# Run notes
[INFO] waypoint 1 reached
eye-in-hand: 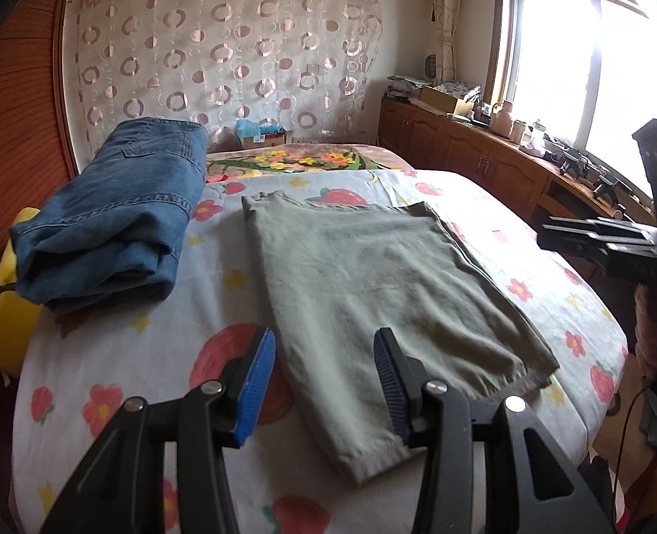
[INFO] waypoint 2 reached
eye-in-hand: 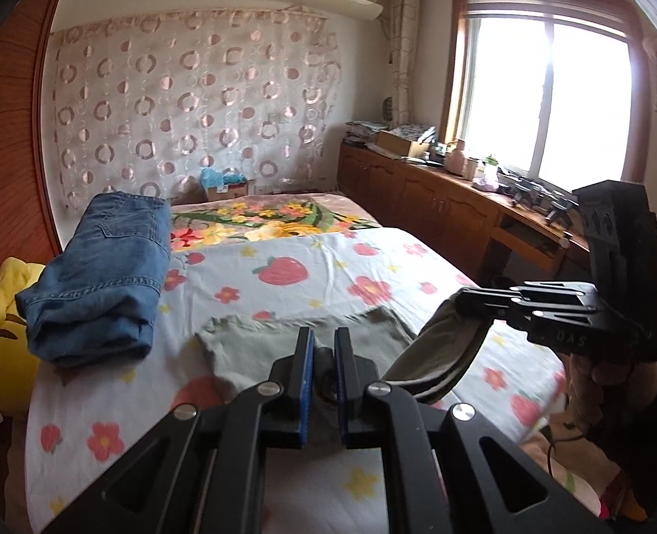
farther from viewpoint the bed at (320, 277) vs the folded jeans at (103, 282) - The bed.
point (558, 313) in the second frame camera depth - 12.6 cm.
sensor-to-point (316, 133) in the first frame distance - 195.1 cm.
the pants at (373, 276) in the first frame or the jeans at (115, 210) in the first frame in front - The jeans.
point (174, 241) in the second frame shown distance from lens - 100.6 cm.
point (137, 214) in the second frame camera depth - 31.7 cm.
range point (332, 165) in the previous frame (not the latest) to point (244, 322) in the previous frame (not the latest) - 113.7 cm.
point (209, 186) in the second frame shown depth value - 176.7 cm.
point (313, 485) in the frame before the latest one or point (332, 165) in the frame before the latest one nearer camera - Point (313, 485) in the frame before the latest one.
